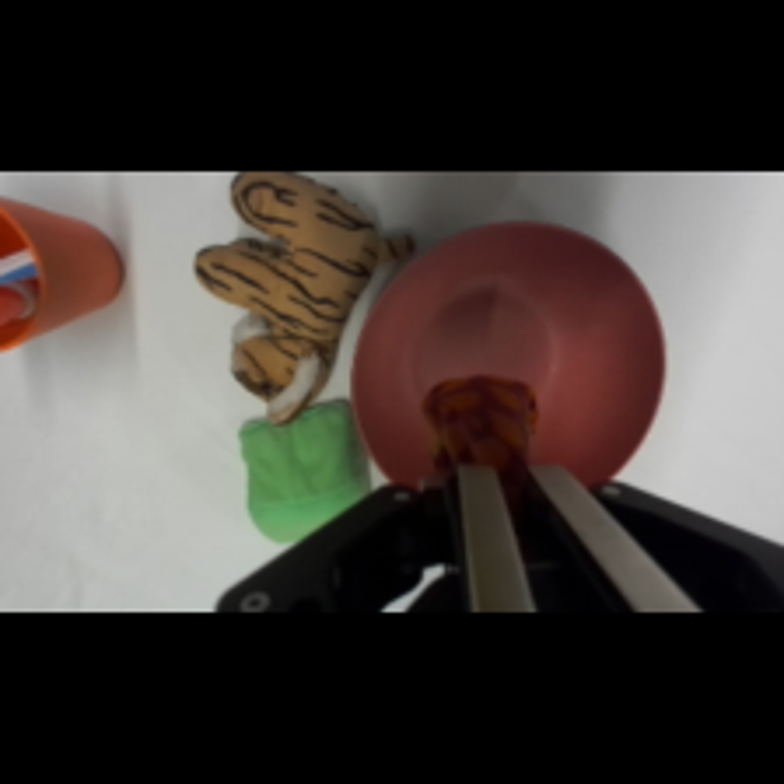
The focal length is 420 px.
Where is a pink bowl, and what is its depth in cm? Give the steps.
Position in the image: (579, 299)
Edges: (355, 355), (663, 355)
Apparent size = 663 - 355 = 308 px
True size: about 17.1 cm
Depth = focal length * true size / apparent size = 420 * 17.1 / 308 = 23.3 cm
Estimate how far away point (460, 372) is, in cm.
28.9
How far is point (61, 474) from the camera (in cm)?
31.5
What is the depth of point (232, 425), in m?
0.305
